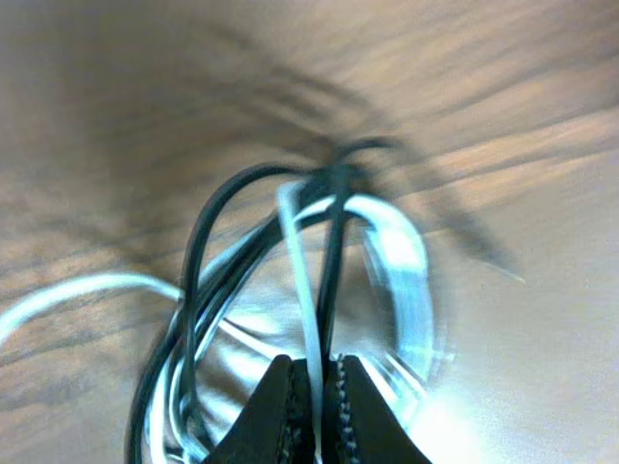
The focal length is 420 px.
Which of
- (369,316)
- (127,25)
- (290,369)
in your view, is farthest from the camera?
(369,316)

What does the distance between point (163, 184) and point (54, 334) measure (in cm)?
7.1

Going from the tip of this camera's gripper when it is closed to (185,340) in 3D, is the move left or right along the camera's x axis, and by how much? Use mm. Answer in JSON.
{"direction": "left", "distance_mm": 52}

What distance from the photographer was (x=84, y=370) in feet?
0.543

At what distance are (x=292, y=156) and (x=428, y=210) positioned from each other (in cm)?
6.6

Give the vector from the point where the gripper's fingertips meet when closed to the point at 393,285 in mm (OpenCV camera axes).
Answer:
(36, -10, 90)

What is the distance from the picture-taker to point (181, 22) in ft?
0.532

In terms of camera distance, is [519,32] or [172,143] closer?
[172,143]

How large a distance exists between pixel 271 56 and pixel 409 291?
0.117m

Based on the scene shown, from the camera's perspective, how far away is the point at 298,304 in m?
0.179

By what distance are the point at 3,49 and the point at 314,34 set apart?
0.115 m

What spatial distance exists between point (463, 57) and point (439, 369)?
0.143 m

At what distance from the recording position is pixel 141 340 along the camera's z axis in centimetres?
16.9

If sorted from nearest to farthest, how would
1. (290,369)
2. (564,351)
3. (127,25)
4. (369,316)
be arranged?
(290,369), (127,25), (369,316), (564,351)

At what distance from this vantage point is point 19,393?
162mm

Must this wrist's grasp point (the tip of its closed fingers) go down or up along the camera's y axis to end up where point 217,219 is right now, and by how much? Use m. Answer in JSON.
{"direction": "up", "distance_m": 0.039}

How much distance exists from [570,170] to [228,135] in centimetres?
16.2

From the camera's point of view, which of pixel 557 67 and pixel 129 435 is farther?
pixel 557 67

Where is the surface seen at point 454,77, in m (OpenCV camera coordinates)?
(0.065, -0.069, 0.184)

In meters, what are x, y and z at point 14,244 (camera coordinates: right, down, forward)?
(-0.110, 0.005, 0.158)

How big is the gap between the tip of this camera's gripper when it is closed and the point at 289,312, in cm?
8.4

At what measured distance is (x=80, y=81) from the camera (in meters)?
0.157

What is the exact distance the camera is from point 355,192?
0.588 ft

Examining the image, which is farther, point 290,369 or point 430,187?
point 430,187

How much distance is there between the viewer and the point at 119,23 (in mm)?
158

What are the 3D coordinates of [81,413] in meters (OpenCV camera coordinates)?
(-0.090, 0.072, 0.166)

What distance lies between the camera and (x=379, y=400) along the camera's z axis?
2.84 inches
